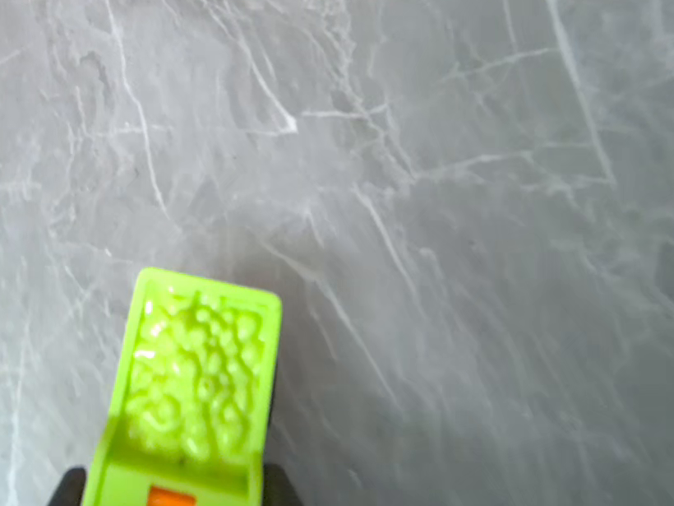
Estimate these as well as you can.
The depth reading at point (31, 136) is 12.5 centimetres.
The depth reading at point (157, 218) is 12.6 centimetres.
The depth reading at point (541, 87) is 14.6 centimetres.
